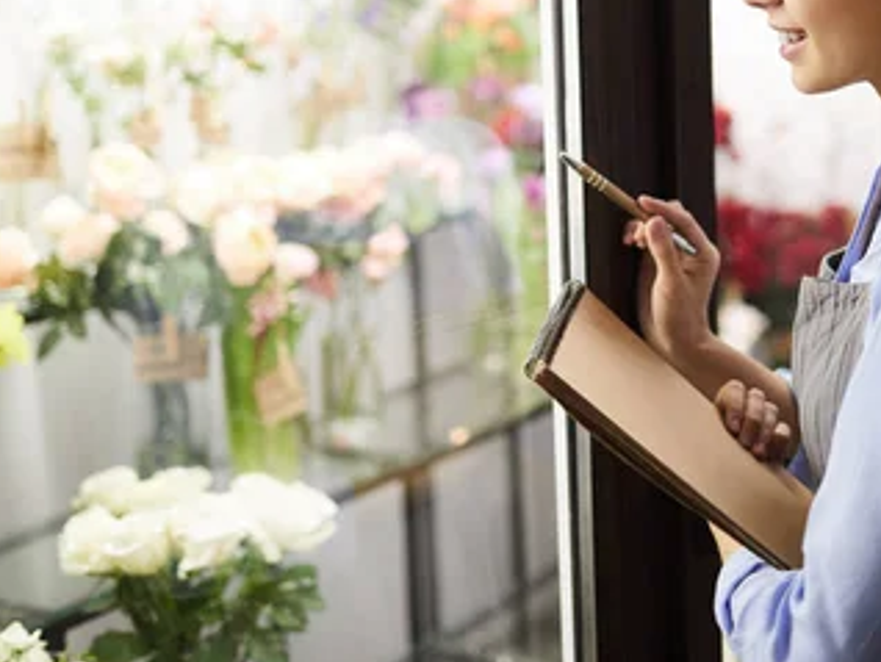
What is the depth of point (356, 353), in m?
1.849
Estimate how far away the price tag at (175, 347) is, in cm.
156.6
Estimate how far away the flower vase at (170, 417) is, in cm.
159.5
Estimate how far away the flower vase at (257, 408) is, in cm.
167.0
